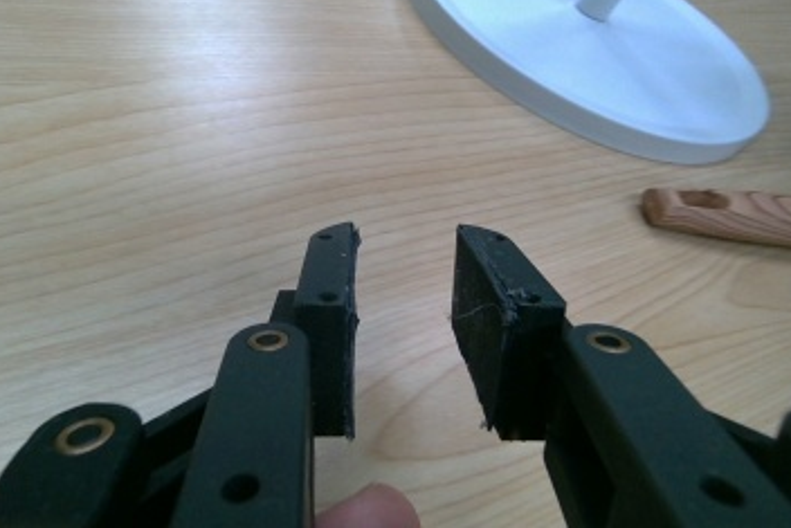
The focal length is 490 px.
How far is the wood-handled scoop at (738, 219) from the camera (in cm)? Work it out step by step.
Real size ≈ 1.8 cm
Endpoints: (736, 239), (741, 192)
Apparent size = √((741 - 736)² + (239 - 192)²) = 47 px
Distance = focal length × real size / apparent size = 490 × 1.8 / 47 = 18.8 cm
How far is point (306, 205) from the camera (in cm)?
14.6
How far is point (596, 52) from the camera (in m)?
0.24
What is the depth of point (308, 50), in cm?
19.1
